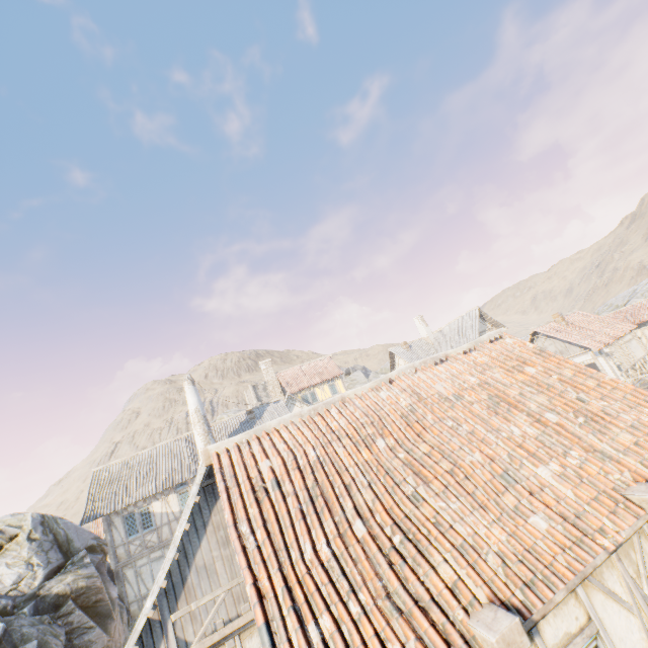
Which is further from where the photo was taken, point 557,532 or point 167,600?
point 167,600

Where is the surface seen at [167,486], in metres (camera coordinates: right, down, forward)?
(-9.60, 9.97, 19.88)

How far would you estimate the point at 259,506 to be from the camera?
4.89 meters

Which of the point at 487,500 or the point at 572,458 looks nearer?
the point at 487,500

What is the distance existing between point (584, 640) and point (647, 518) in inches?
72.1

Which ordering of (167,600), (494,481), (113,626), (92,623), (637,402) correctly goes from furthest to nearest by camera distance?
(113,626) → (92,623) → (637,402) → (167,600) → (494,481)

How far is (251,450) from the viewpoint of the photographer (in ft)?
19.4

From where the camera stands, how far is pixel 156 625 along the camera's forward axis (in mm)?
5500

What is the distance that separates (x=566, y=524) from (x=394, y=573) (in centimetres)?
234

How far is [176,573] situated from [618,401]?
874 cm

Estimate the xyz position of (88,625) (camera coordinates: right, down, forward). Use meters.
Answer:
(-9.62, 12.31, 13.24)

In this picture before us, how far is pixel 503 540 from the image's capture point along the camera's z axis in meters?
4.15

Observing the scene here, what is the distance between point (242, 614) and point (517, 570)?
4.84 meters

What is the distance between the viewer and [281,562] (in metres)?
4.20

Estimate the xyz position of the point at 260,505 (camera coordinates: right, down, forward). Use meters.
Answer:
(-0.96, 2.77, 4.93)

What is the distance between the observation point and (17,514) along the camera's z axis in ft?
50.3

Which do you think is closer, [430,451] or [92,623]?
[430,451]

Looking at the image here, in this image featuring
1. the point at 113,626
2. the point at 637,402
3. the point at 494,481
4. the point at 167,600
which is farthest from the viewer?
the point at 113,626

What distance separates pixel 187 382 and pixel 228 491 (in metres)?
18.6

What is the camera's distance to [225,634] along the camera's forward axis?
5.63 m

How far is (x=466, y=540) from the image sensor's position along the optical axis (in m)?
4.19

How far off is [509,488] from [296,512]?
3.16 metres

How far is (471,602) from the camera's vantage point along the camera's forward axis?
3613 millimetres
